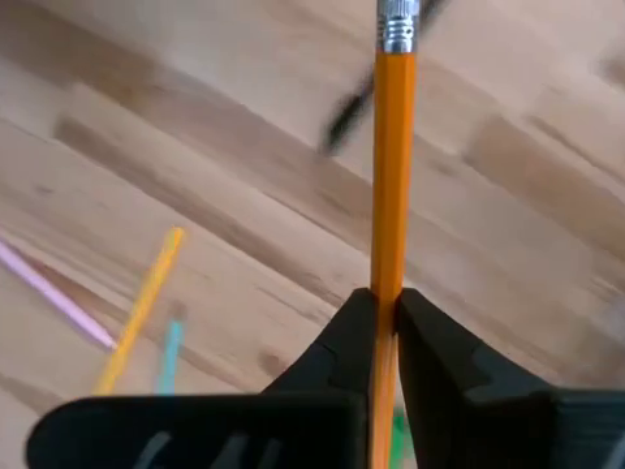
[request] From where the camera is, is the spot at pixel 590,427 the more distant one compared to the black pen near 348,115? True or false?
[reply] False.
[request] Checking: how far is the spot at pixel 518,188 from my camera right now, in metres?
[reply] ~0.271 metres.
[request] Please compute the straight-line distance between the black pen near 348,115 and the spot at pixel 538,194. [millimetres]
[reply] ~138 millimetres.
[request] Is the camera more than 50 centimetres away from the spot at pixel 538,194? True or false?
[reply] False.
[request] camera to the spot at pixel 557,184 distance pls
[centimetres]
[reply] ~26.7 centimetres.
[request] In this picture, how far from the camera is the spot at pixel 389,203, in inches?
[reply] ~3.5 inches.
